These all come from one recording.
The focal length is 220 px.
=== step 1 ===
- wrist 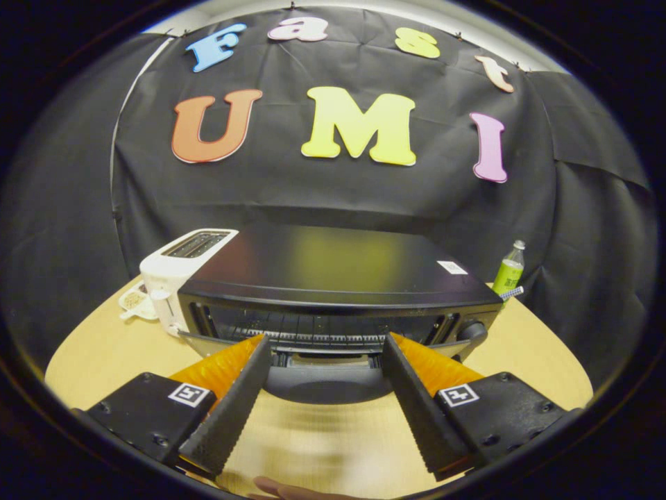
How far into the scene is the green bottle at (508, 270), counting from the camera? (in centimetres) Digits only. 37.7
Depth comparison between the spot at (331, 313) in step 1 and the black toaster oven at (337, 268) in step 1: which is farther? black toaster oven at (337, 268) in step 1
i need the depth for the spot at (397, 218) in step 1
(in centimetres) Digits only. 61.9
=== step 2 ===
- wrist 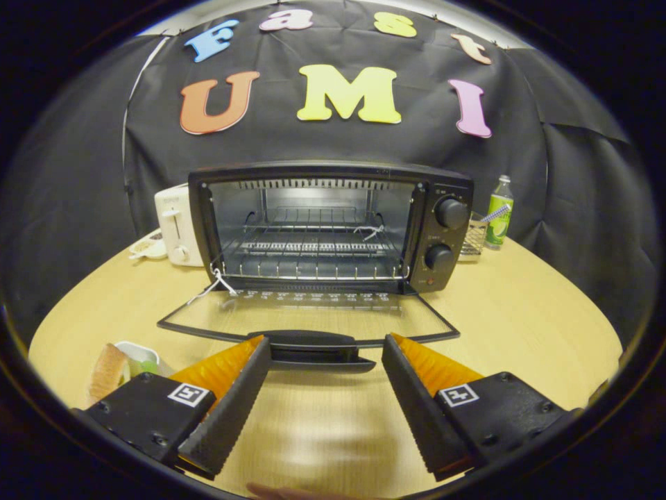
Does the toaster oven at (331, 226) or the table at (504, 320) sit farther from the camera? toaster oven
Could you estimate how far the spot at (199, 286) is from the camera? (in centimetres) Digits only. 30.0
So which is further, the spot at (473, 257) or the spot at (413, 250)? spot at (473, 257)
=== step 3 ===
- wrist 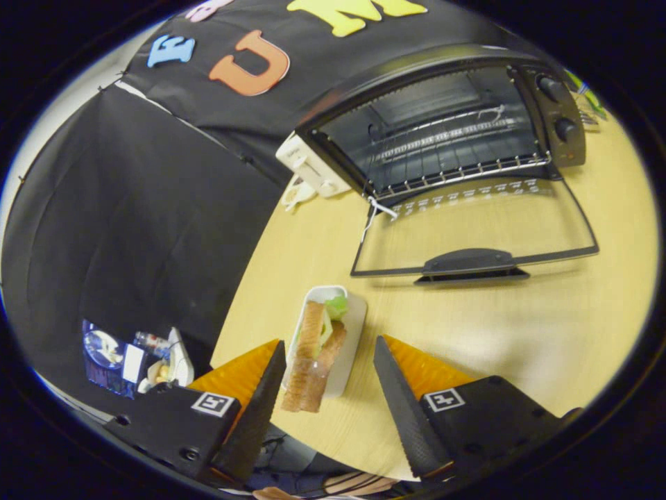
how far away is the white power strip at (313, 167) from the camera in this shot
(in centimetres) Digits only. 36.9
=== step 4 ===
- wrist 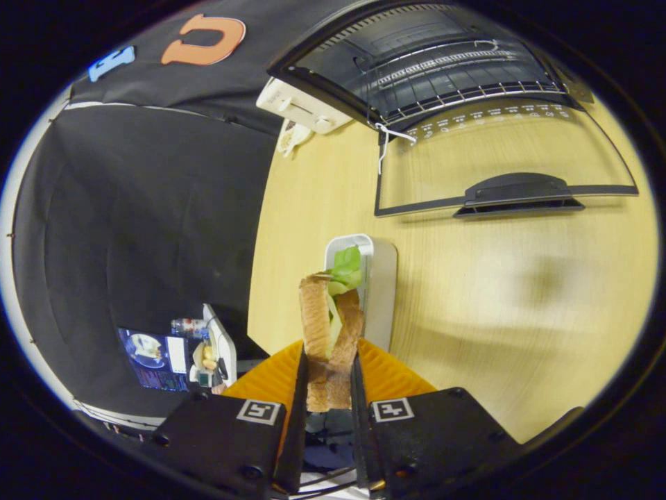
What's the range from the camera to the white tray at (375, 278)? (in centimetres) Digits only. 18.8
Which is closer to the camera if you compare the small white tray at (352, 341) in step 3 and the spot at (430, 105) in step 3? small white tray at (352, 341) in step 3
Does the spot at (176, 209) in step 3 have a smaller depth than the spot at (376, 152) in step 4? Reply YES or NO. NO
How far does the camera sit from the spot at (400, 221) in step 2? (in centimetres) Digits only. 26.8
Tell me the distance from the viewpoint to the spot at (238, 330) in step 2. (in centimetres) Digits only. 22.3
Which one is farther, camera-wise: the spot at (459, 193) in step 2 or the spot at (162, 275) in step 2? spot at (162, 275) in step 2
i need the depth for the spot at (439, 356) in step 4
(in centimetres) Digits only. 15.8
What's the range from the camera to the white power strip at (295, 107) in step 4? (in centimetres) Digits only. 27.2
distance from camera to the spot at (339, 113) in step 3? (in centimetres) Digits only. 19.4
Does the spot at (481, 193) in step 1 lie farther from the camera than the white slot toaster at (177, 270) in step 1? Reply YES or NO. YES
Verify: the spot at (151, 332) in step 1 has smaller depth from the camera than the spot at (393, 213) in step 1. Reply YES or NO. YES
